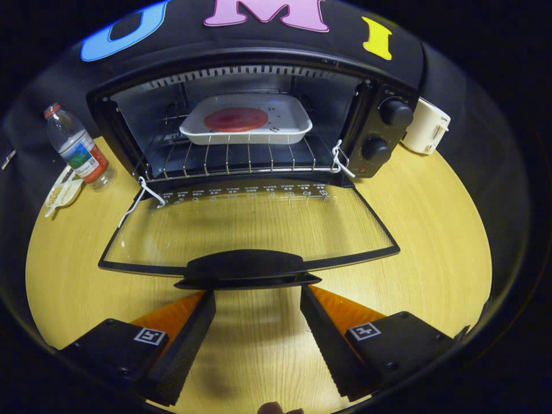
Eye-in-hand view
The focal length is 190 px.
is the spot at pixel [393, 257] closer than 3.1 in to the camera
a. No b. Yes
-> a. No
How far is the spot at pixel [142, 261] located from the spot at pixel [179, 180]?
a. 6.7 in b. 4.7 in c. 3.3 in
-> b. 4.7 in
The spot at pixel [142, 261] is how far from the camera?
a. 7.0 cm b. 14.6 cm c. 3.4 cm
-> b. 14.6 cm
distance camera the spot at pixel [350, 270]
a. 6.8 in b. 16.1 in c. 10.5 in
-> a. 6.8 in
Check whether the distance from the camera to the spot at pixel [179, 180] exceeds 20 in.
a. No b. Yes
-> a. No
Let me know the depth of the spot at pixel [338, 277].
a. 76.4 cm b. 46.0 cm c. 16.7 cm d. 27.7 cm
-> c. 16.7 cm
